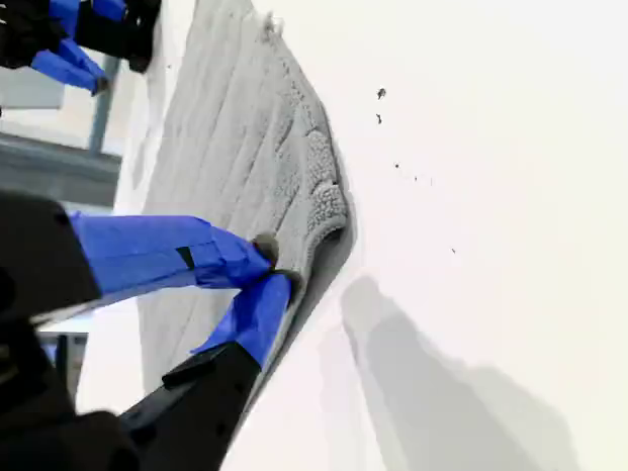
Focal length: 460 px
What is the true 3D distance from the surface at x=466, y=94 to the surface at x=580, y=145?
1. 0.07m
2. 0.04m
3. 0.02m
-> 2
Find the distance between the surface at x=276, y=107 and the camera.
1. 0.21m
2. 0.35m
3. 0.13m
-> 1
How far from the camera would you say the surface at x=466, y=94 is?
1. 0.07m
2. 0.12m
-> 2
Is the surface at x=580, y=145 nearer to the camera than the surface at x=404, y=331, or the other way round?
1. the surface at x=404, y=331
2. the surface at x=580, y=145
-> 2
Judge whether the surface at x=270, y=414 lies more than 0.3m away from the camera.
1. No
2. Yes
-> 1
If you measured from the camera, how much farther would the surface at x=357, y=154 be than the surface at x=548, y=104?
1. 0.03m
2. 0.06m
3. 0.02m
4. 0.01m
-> 2
